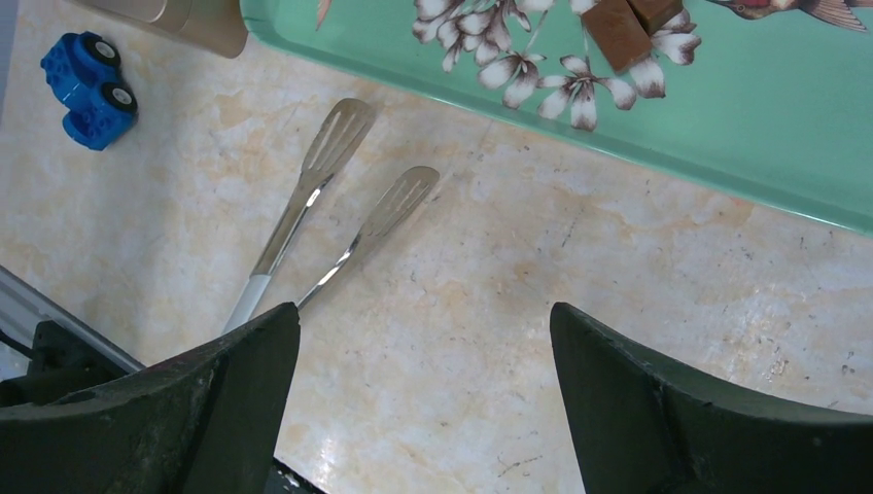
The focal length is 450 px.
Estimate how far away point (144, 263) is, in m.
0.395
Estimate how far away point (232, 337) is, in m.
0.108
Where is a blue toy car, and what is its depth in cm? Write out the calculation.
Position in the image: (80, 64)
Opposite edges: (69, 33), (110, 142)
Span in pixels = sqrt((110 - 69)^2 + (142 - 33)^2) = 116 px
Actual span: about 9.6 cm
Distance = focal length * actual span / span in pixels = 450 * 9.6 / 116 = 37.2 cm
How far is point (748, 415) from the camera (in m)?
0.060
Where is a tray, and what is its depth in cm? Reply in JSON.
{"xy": [756, 129], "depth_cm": 21.5}
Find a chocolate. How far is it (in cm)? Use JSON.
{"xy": [610, 21], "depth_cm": 22.3}
